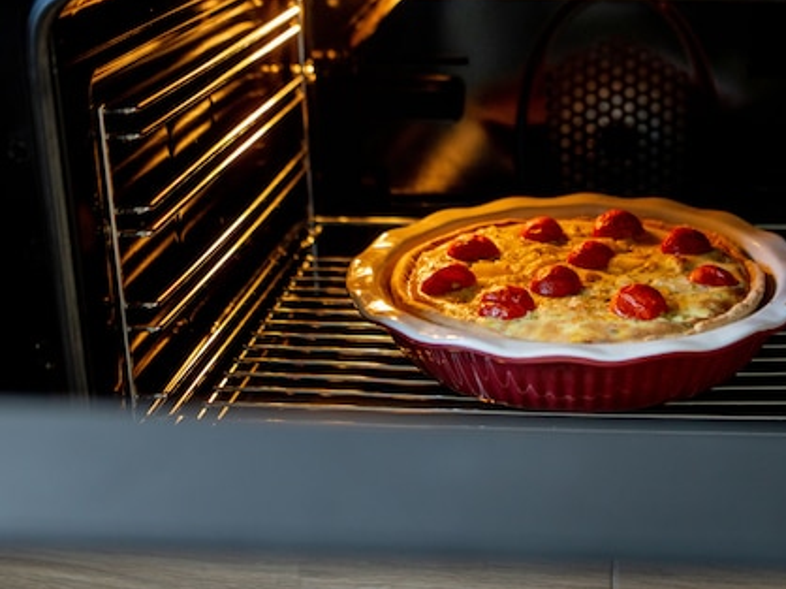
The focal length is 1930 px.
the wire oven rack distance from lens:
1136 mm.
depth to the red ceramic baking dish:
1097 mm.
dist the wire oven rack @ (783,388) to the quiche @ (578,279):
151 mm.
the quiche length estimate:
236 mm.
3D dist the red ceramic baking dish @ (578,360) to the perforated fan grille @ (619,119):
238 mm.
